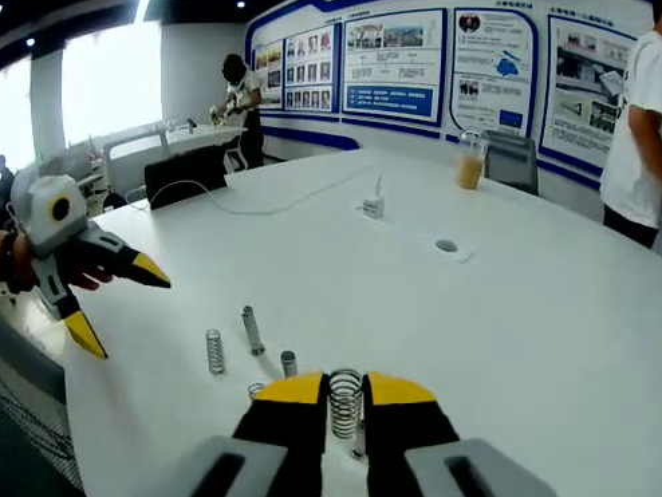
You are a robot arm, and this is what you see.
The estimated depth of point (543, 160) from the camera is 152.6cm.
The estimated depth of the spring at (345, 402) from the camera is 11.4cm.
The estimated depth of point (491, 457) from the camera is 4.5cm.
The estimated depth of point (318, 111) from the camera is 317.4cm.
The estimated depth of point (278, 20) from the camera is 305.2cm.
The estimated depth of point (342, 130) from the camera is 299.0cm.
